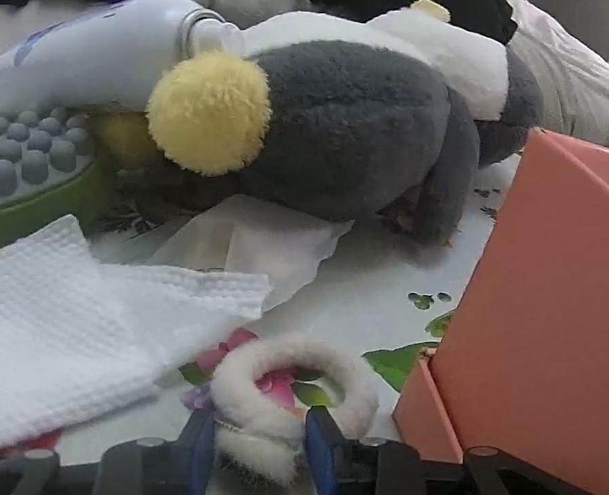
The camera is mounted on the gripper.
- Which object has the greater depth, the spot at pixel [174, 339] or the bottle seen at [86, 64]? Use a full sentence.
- Depth comparison of the spot at pixel [174, 339] and the bottle seen at [86, 64]: the farther is the bottle seen at [86, 64].
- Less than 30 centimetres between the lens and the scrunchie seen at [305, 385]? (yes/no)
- Yes
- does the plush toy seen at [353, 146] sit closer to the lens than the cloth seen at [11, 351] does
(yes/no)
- No
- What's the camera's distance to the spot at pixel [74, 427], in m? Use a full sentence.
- The range from the camera to the spot at pixel [74, 427] is 0.155 metres.
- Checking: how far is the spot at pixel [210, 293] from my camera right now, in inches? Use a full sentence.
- From the viewpoint of this photo, the spot at pixel [210, 293] is 7.5 inches away.
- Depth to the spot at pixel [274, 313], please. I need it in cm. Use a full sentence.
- Measured from the camera, the spot at pixel [274, 313] is 22.4 centimetres away.
